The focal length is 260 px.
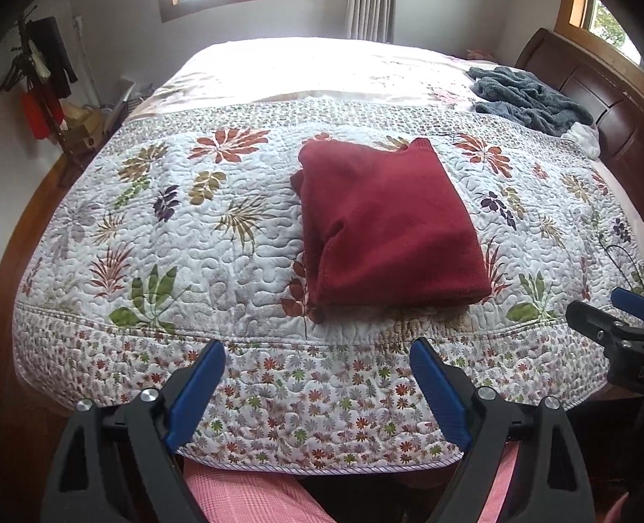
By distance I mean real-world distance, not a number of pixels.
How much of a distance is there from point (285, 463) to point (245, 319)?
0.510 feet

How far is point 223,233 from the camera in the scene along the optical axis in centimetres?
30.6

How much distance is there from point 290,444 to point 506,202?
18.56 inches

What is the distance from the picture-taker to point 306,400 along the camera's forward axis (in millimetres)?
220

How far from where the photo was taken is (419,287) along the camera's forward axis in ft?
0.825

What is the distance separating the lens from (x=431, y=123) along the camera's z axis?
50.8 centimetres

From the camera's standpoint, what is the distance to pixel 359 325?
26.5 cm

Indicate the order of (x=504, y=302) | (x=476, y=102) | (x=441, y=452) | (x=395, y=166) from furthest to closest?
1. (x=476, y=102)
2. (x=395, y=166)
3. (x=504, y=302)
4. (x=441, y=452)

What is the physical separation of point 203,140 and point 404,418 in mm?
541

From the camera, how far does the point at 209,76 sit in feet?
2.317

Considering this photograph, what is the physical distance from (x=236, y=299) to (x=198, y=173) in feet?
0.754

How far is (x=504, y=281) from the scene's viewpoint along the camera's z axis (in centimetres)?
28.7

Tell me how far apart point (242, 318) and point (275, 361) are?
0.057 metres

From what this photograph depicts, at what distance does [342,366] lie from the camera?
0.786 ft

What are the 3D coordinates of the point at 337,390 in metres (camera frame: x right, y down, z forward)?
(0.016, 0.123, 0.226)

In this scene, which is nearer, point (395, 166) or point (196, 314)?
point (196, 314)

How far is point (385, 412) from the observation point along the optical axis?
8.46 inches

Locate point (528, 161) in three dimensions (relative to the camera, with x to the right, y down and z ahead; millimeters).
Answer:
(481, -238, 430)

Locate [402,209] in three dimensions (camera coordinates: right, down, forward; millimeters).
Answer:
(92, -60, 284)

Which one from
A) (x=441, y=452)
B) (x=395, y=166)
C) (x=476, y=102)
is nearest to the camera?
(x=441, y=452)

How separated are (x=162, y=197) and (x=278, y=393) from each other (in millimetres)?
321

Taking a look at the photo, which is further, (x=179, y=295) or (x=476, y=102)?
(x=476, y=102)
